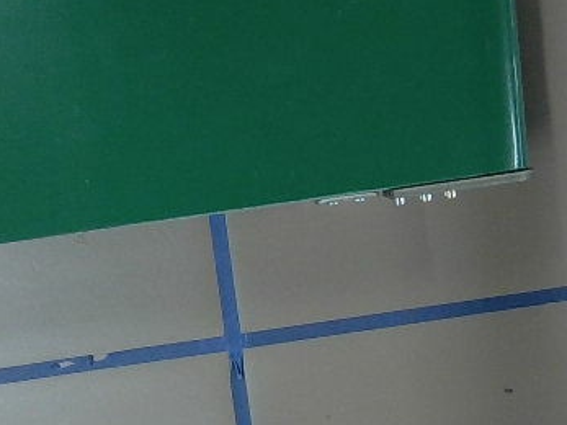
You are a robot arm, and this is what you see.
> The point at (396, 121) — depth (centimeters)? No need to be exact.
40 cm.
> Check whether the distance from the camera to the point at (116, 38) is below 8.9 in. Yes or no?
No
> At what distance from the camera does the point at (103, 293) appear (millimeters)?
About 470 mm.
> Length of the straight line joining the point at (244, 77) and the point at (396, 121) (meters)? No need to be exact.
Roughly 0.08 m.
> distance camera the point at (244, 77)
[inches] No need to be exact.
Maybe 16 in.
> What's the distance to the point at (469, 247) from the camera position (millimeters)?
Close to 483 mm.
